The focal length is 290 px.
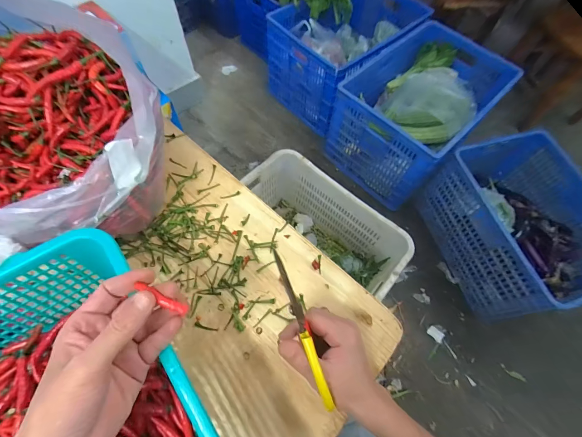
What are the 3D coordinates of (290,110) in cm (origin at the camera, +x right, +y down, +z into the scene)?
(-0.1, -60.1, 161.7)

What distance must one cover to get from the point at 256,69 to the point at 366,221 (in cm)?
129.7

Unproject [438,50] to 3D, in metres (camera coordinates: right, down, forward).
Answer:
(0.691, -0.785, 1.362)

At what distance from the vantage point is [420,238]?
135.0 centimetres

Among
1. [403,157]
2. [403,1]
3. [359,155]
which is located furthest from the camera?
[403,1]

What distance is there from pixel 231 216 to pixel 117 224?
15.8 centimetres

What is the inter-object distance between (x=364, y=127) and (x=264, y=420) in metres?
1.05

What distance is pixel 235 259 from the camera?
16.98 inches

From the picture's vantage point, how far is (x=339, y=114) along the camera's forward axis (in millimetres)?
1225

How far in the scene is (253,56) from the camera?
1868 millimetres

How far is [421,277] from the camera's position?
47.14 inches

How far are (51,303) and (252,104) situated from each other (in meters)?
1.50

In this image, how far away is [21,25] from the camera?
416mm

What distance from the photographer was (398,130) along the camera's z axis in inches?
40.57

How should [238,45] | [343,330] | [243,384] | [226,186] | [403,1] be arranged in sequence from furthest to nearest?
[238,45]
[403,1]
[226,186]
[243,384]
[343,330]

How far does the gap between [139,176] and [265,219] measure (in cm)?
18.7

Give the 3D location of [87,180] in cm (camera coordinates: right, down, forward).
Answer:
(-23.3, -4.4, 33.3)

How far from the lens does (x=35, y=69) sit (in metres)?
0.40

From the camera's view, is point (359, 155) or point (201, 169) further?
point (359, 155)

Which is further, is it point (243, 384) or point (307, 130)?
point (307, 130)

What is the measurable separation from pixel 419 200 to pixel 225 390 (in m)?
1.23

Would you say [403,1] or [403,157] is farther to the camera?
[403,1]

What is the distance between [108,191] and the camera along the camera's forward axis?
0.34 m
